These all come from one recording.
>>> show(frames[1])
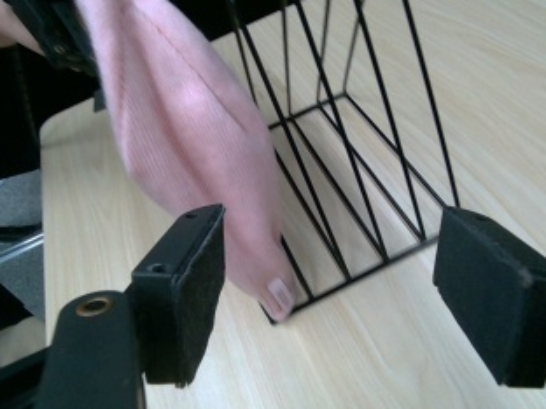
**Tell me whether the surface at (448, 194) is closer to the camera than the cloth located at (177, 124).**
No.

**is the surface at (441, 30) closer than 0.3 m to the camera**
No.

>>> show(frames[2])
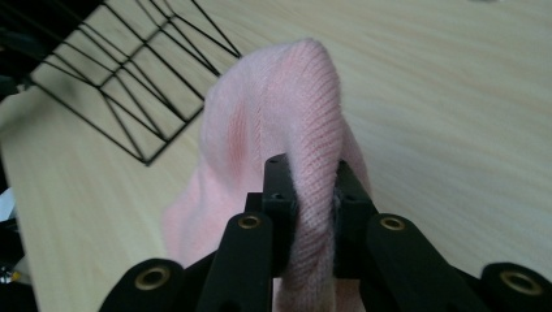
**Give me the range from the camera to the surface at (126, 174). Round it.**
0.32 m.

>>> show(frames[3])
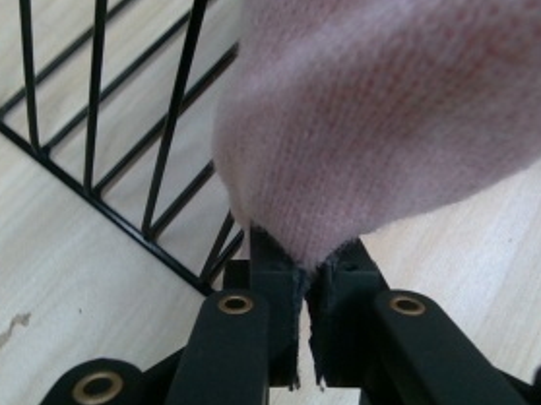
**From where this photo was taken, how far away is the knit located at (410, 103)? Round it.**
0.07 m.

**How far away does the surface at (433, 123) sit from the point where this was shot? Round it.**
0.07 m.

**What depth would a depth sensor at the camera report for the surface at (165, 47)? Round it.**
0.22 m.

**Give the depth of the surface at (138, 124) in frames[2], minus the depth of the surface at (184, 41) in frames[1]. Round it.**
0.17 m.

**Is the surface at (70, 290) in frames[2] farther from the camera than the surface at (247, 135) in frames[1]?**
Yes.

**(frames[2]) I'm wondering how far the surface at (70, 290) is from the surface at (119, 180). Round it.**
0.12 m.

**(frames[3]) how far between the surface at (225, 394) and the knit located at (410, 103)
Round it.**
0.05 m.

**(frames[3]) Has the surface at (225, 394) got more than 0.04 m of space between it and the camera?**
Yes.

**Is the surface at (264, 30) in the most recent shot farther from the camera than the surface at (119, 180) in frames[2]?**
No.

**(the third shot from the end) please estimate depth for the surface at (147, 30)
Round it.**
0.17 m.

